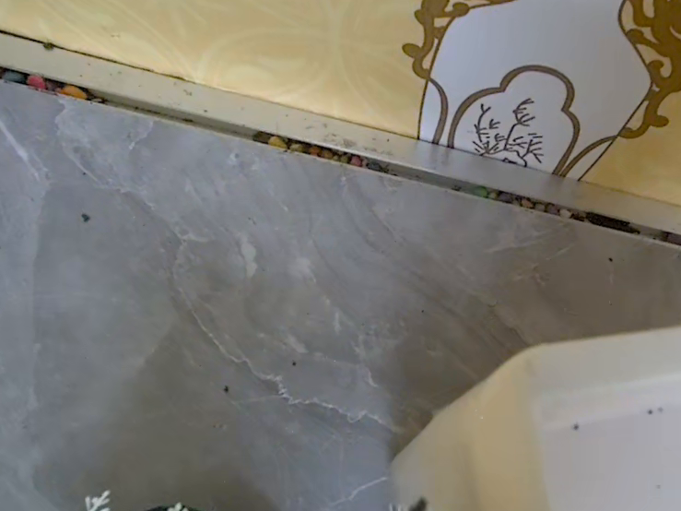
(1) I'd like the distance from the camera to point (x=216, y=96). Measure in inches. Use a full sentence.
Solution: Point (x=216, y=96) lies at roughly 17.1 inches from the camera.
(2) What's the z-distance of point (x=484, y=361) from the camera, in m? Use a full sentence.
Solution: Point (x=484, y=361) is at a depth of 0.365 metres.
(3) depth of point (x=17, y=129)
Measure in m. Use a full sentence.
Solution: The camera sees point (x=17, y=129) at a depth of 0.416 metres.
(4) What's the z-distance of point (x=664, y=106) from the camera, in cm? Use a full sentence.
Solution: Point (x=664, y=106) is at a depth of 32.7 centimetres.
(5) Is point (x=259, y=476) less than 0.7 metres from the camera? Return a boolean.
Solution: true
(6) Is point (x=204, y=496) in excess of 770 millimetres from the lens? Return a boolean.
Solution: false
